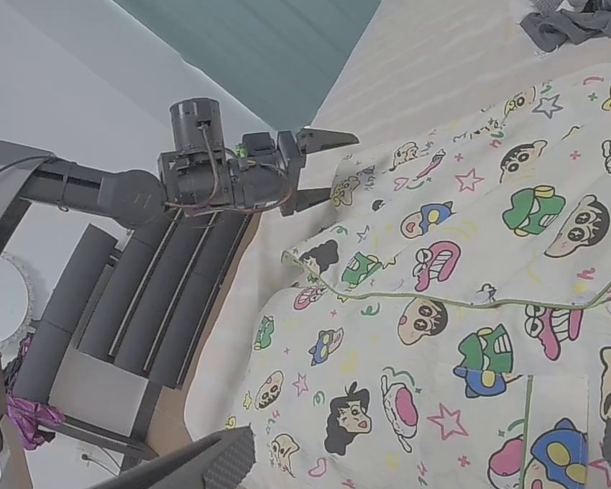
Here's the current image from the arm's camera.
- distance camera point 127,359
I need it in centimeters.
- Approximately 178.5 cm.
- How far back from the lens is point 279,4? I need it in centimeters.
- Approximately 170.6 cm.
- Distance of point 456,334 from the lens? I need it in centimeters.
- Approximately 25.4 cm.
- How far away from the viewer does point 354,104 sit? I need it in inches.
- Approximately 28.6 in.
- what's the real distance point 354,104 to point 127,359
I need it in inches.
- Approximately 65.5 in.
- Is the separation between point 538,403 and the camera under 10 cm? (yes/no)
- No.
